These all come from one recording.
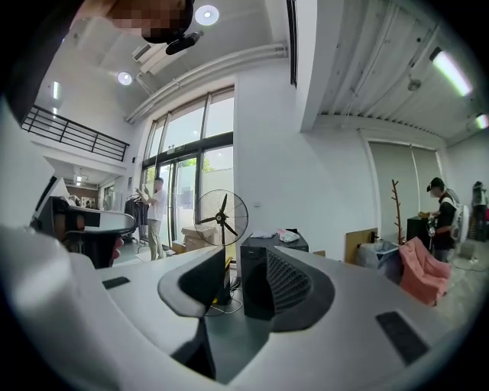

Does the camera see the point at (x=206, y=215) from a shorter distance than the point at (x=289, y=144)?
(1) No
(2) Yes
1
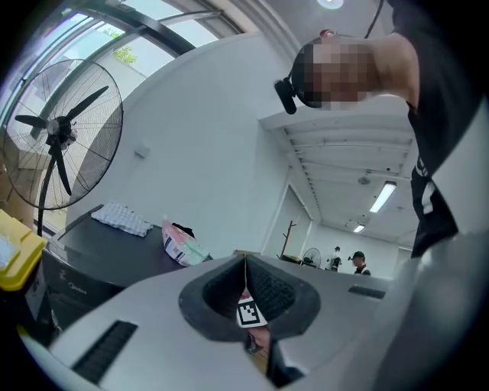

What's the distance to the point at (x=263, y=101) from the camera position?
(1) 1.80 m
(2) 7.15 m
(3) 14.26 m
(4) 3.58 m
1
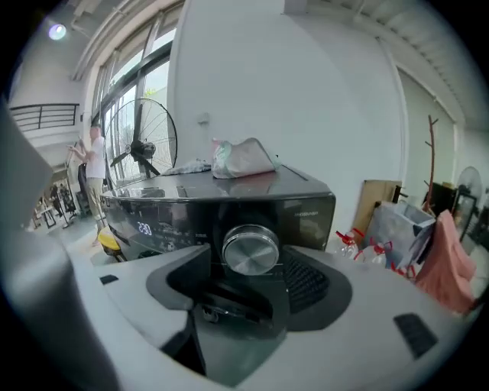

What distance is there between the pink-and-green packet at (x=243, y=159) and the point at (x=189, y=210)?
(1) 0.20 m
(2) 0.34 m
1
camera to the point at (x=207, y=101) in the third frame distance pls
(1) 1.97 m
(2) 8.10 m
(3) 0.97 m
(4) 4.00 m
3
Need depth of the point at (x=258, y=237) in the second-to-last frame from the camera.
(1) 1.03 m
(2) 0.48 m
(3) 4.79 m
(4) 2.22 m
4
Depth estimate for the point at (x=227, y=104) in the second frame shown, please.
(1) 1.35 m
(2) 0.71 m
1
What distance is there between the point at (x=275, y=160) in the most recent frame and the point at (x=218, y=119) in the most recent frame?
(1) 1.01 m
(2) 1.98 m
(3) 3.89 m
1
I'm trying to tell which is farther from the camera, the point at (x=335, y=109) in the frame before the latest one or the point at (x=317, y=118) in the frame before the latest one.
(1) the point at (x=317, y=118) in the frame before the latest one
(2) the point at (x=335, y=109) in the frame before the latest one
1
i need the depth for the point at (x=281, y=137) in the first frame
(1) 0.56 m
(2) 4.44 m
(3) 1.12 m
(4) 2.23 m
4
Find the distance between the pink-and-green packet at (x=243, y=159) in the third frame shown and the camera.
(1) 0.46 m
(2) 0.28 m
2
